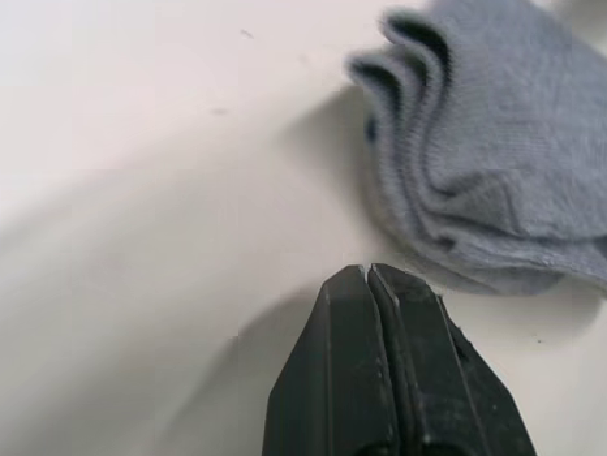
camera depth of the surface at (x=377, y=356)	6.5 cm
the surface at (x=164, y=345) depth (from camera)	9.3 cm
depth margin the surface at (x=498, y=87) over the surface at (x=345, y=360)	4.3 cm
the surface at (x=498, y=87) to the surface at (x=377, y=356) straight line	7.0 cm
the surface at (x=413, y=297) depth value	7.5 cm
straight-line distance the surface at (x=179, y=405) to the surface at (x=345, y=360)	4.2 cm
